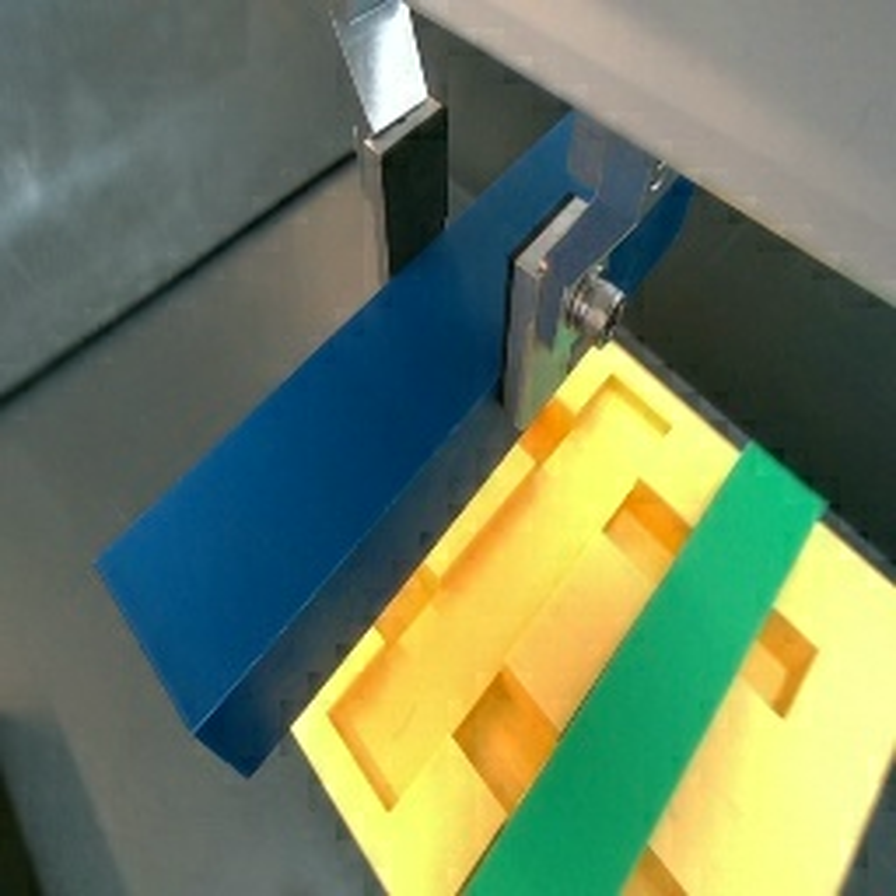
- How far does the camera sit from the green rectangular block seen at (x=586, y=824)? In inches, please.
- Its depth is about 7.3 inches.
